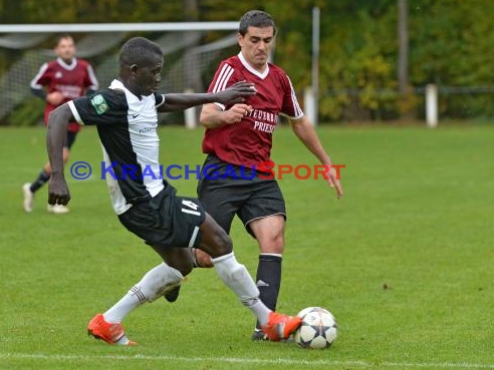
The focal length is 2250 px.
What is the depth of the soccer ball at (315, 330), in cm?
1303.1
